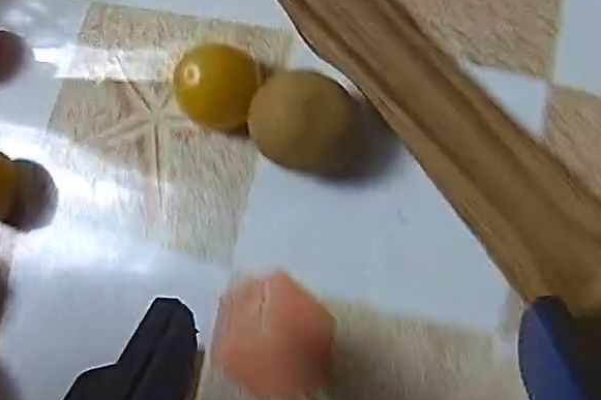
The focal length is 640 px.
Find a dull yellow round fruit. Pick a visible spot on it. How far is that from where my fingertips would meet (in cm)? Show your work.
Where the fingertips would meet: at (360, 324), depth ≈ 12.9 cm
Dull yellow round fruit: at (304, 118), depth ≈ 13.8 cm
Forward = object depth - fingertip depth = 13.8 - 12.9 = 0.9 cm
Right of the fingertips ≈ -1.2 cm
Down from the fingertips ≈ -4.3 cm
Total distance = √(forward² + right² + down²) = √(0.9² + (-1.2)² + (-4.3)²) = 4.6 cm
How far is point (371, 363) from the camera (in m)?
0.14
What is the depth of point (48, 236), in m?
0.16
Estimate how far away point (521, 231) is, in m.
0.14
